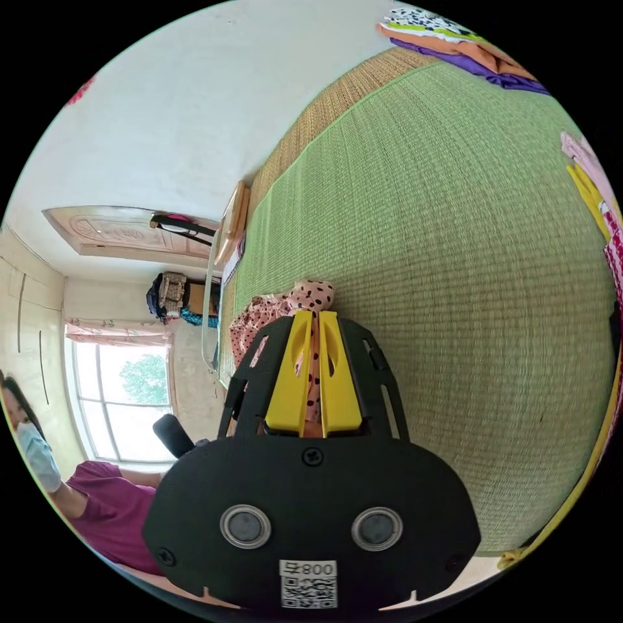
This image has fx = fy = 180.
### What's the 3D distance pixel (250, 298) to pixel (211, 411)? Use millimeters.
3225 millimetres

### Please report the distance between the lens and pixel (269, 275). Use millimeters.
453 millimetres

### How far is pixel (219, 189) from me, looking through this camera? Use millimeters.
765 millimetres

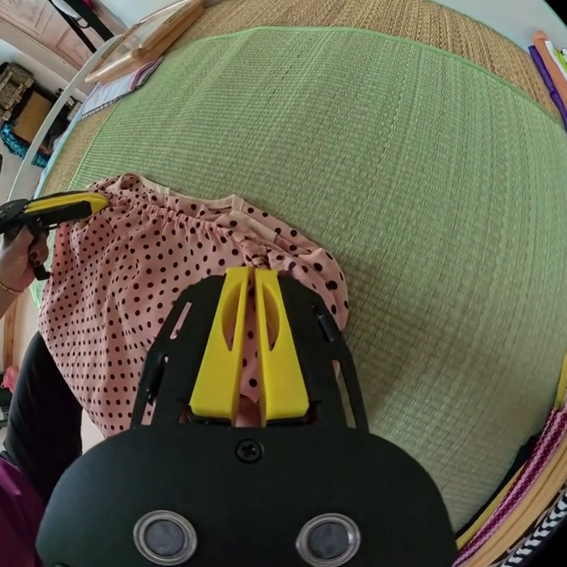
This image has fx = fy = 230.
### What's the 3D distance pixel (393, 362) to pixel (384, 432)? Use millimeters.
66 millimetres

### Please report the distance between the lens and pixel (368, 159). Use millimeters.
204 millimetres

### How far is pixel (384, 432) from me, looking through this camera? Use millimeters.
171 millimetres

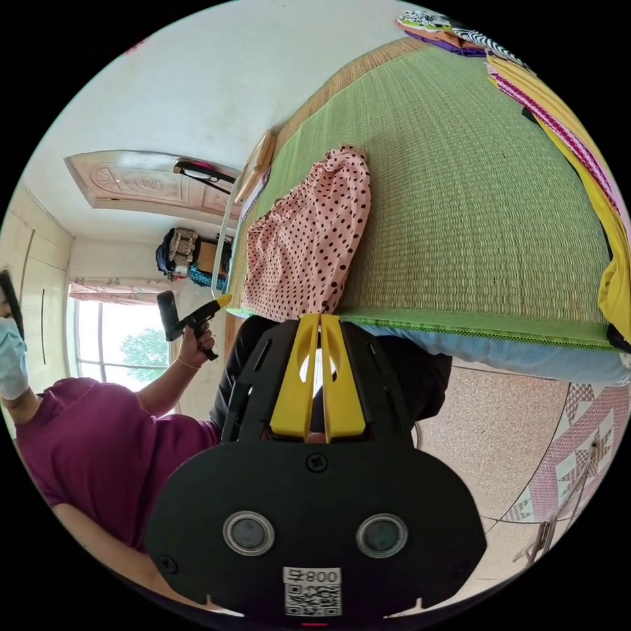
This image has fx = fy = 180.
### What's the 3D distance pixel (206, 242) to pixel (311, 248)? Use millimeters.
2736 millimetres

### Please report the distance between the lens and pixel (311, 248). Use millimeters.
337 millimetres

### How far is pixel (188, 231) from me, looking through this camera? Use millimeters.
1822 millimetres

